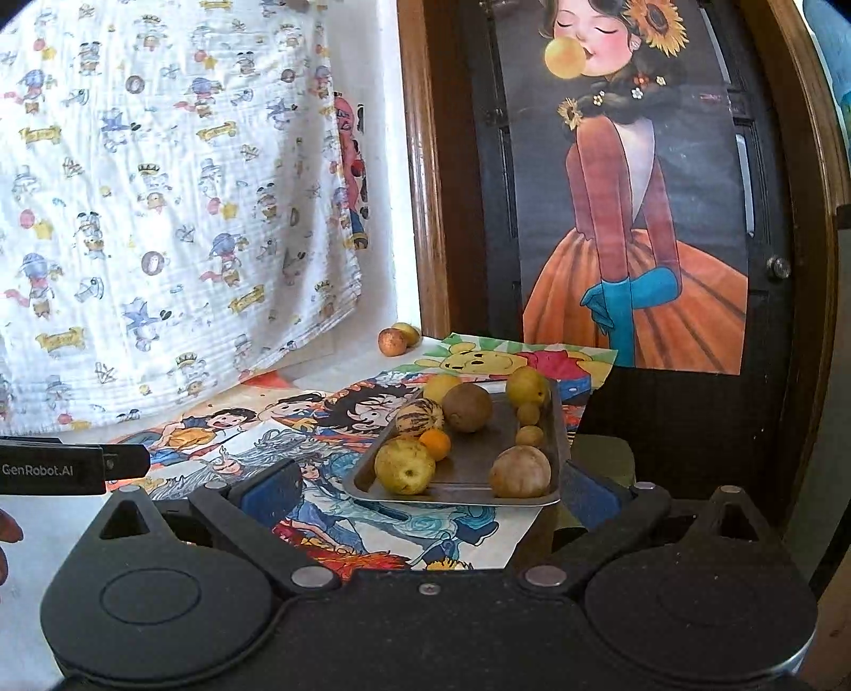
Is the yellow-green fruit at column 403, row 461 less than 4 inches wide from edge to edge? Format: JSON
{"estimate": true}
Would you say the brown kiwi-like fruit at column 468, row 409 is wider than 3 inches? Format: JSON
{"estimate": false}
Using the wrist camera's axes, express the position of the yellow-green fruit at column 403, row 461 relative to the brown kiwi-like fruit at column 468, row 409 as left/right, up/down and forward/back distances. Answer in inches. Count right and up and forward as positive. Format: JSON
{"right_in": -2.5, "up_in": -1.2, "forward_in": -4.8}
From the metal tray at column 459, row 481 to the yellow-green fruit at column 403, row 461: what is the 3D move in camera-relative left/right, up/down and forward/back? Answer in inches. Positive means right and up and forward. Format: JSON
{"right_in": -1.9, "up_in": 1.1, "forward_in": -1.4}
